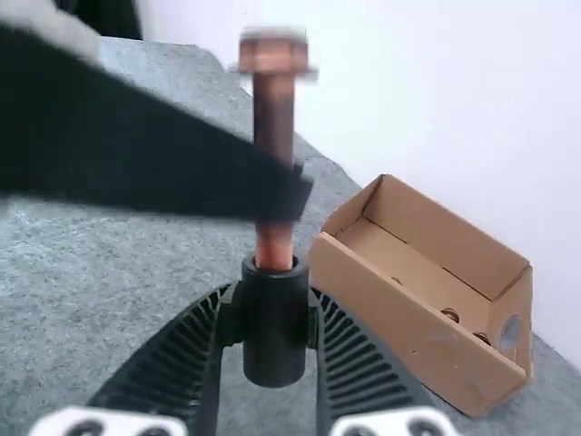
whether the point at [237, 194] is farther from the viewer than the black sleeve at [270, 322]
No.
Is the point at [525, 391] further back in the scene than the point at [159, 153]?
Yes.
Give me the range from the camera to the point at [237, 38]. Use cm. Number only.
70
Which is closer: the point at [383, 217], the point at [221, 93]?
point at [383, 217]
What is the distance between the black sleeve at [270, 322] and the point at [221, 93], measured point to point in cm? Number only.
59
